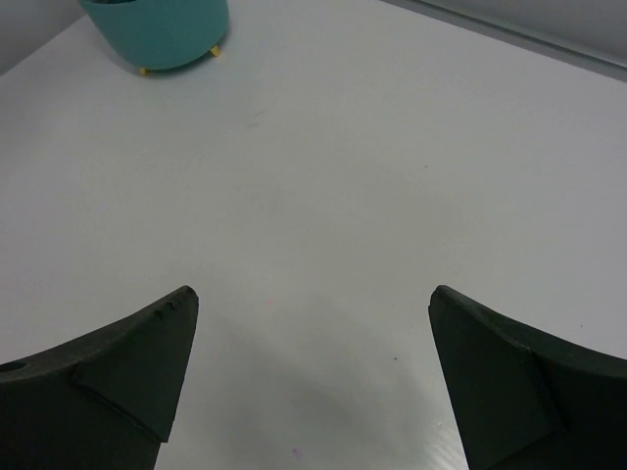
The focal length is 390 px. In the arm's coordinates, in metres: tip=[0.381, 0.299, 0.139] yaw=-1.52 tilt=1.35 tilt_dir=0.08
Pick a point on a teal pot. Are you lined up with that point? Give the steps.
Teal pot: pixel (158, 34)
Spot straight below the gripper: (342, 369)
Gap right in the image ≈ -0.172 m
Gap up in the image ≈ 0.328 m
Image right, in the arm's axes = (cos(yaw), sin(yaw)) = (cos(-1.52), sin(-1.52)) = (0.051, -0.999)
Image up, in the arm's axes = (-sin(yaw), cos(yaw)) = (0.999, 0.051)
Move = gap right × image right + gap up × image up = -0.172 × (0.051, -0.999) + 0.328 × (0.999, 0.051) = (0.319, 0.189) m
Target = tip + move = (0.381, 0.299) + (0.319, 0.189) = (0.700, 0.488) m
Length of the move = √(0.319² + 0.189²) = 0.371 m
Lined up (within 0.02 m)? 0.371 ≥ 0.02, so no
